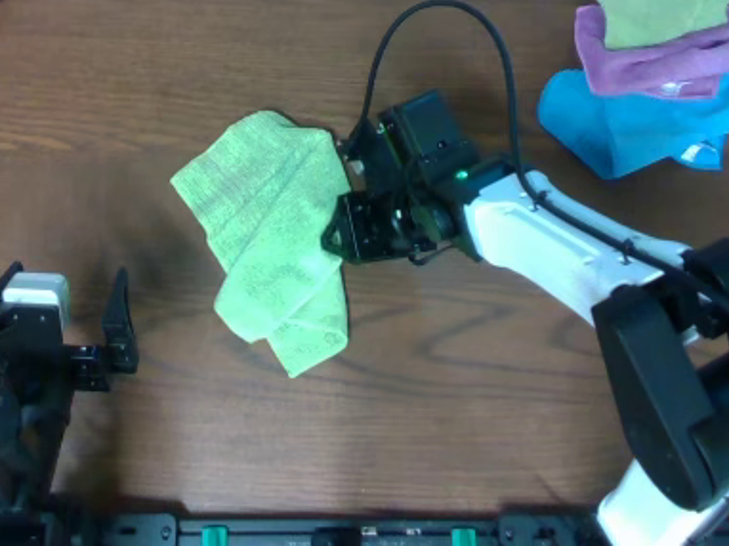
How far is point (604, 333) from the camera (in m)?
0.477
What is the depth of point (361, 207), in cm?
80.7
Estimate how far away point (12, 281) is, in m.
0.752
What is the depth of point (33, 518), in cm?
62.2
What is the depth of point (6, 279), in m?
0.739
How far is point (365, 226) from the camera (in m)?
0.804
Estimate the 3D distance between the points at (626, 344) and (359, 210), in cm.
37.3
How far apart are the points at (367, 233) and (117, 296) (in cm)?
23.2
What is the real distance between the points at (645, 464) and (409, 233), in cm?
31.8
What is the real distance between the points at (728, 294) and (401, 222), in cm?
34.2
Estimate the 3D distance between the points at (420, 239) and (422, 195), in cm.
4.7
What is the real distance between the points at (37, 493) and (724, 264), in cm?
49.1
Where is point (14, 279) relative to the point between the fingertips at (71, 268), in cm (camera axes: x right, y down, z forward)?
-4.8, 1.0, -0.6
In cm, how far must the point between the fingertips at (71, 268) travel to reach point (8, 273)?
5.3
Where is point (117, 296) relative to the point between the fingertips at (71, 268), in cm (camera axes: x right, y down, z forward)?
4.9, 2.1, -3.9
